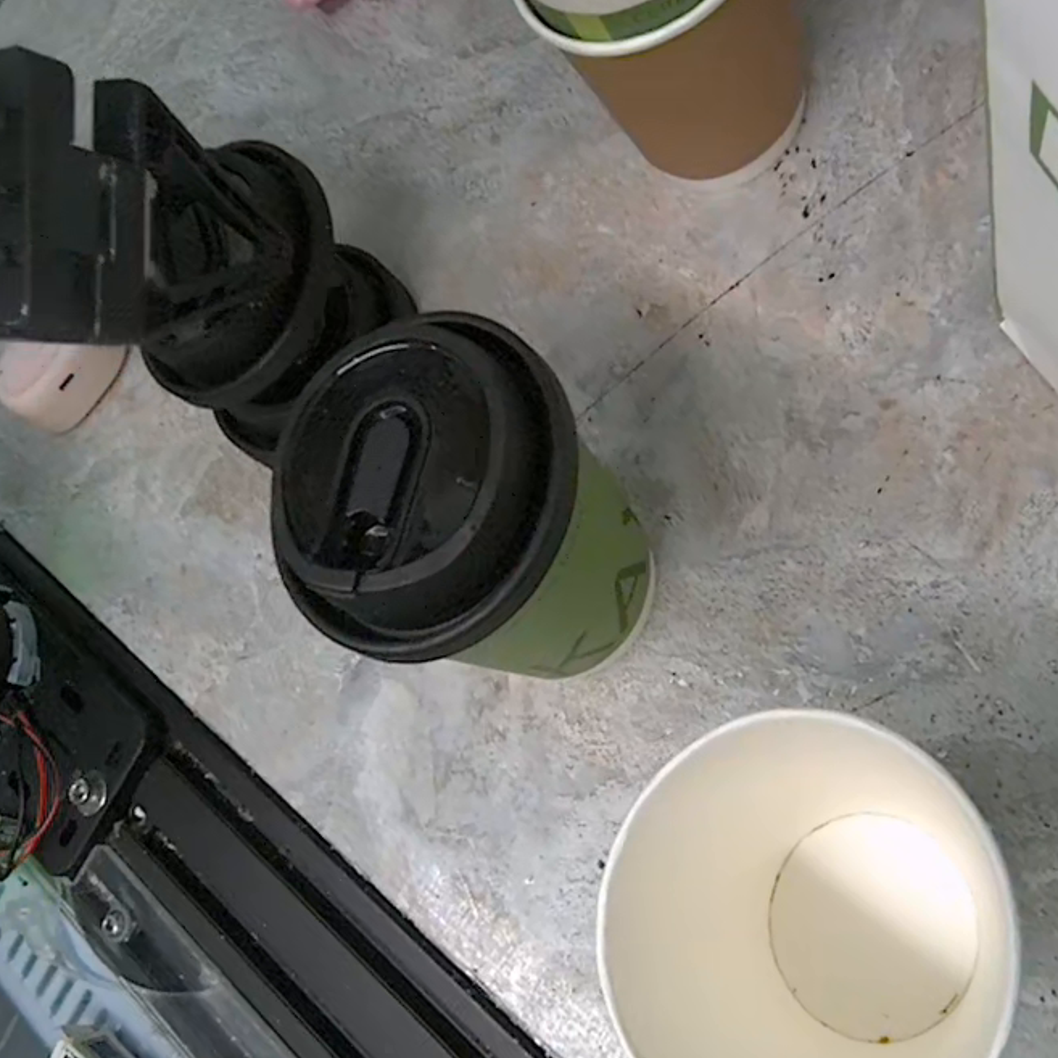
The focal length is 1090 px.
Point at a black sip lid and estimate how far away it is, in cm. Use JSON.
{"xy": [427, 471], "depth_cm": 26.8}
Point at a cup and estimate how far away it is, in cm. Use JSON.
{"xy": [802, 920], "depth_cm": 32.9}
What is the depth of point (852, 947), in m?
0.323
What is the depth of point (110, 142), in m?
0.300
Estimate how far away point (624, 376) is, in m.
0.395
